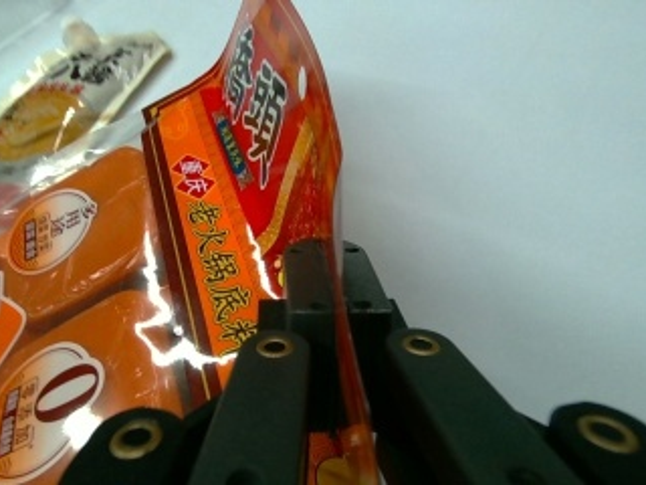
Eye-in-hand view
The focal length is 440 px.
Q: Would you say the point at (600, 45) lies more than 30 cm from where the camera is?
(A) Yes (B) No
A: (B)
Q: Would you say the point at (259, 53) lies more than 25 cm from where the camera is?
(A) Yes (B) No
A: (B)
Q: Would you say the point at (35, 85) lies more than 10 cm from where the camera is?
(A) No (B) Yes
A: (B)
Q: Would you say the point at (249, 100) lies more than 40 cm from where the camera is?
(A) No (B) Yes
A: (A)
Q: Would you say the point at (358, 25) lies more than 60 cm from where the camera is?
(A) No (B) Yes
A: (A)
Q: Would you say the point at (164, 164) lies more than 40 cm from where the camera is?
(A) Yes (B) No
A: (B)
